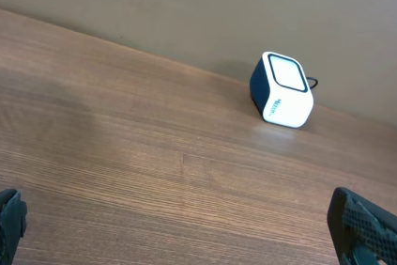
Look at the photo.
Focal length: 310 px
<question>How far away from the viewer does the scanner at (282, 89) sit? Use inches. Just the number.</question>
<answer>20.3</answer>
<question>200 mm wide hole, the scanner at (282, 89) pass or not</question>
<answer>yep</answer>
